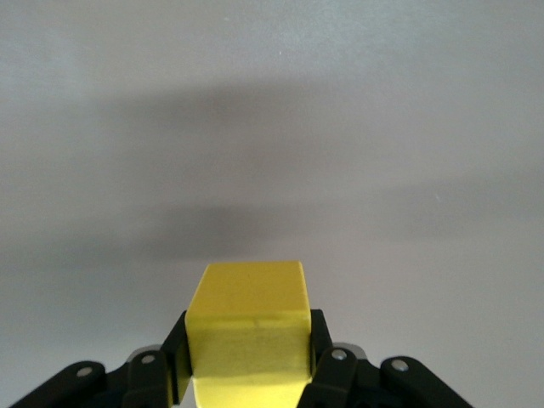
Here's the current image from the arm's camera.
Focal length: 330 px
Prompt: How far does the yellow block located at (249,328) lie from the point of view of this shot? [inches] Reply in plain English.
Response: The camera sees the yellow block located at (249,328) at a depth of 4.8 in.

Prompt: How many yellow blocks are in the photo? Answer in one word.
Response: One

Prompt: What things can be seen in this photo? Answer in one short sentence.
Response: A yellow block, two black gripper fingers and a plain grey surface are in view.

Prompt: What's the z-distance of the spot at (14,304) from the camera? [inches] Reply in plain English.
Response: The depth of the spot at (14,304) is 13.6 in.

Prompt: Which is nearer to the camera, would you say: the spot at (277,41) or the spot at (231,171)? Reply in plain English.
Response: Between the spot at (277,41) and the spot at (231,171), the one that comes first in depth is the spot at (277,41).

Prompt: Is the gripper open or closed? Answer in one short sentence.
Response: The gripper is partly open, with its fingers on either side of a block.

